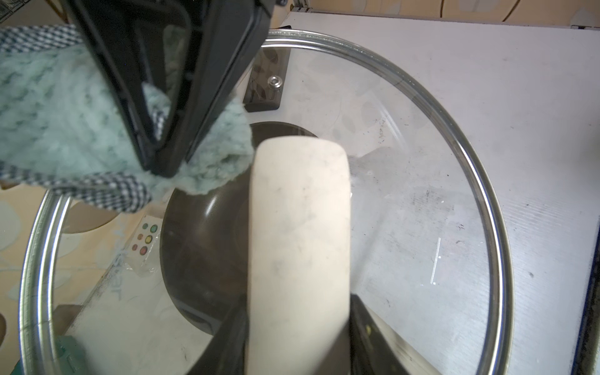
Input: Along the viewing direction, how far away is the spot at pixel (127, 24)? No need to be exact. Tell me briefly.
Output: Around 8 cm.
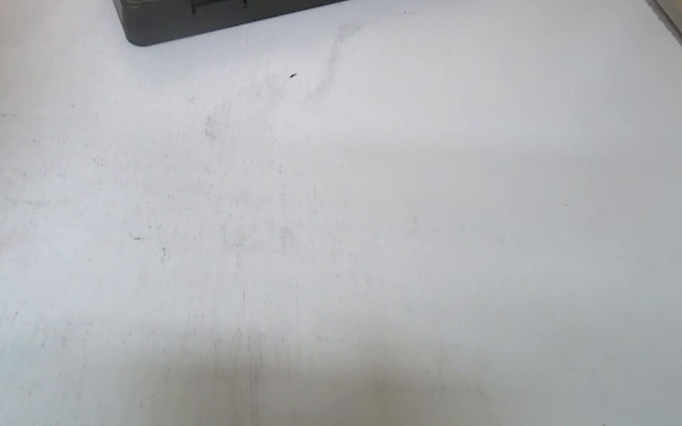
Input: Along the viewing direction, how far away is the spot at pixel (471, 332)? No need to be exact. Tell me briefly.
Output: Around 20 cm.
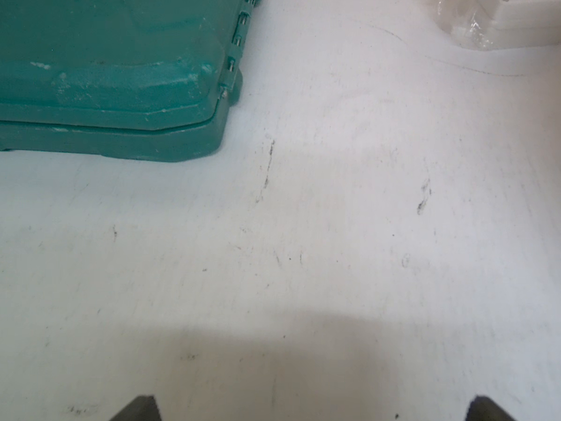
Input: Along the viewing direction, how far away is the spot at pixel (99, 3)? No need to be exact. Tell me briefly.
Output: Around 19 cm.
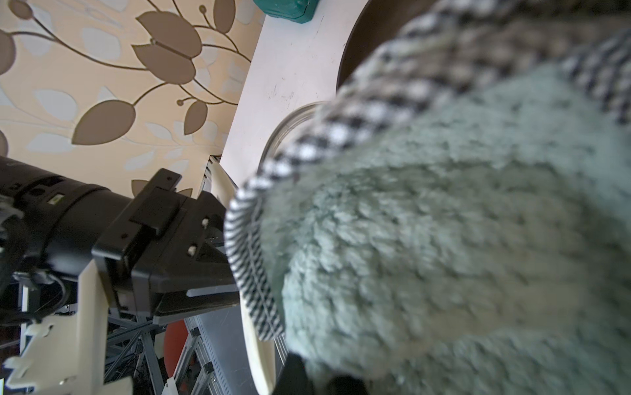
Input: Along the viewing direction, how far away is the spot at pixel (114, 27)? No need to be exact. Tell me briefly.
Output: Around 49 cm.
